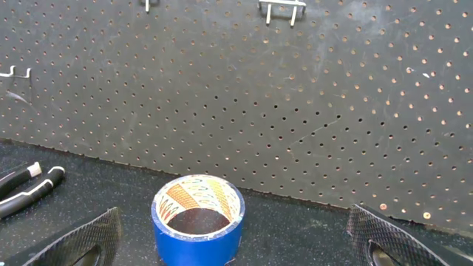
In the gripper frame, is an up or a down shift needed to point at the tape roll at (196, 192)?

Go down.

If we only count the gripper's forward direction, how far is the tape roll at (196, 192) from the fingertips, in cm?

About 14.0 cm along the axis.

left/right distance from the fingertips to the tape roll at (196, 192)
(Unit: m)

0.048 m left or so.

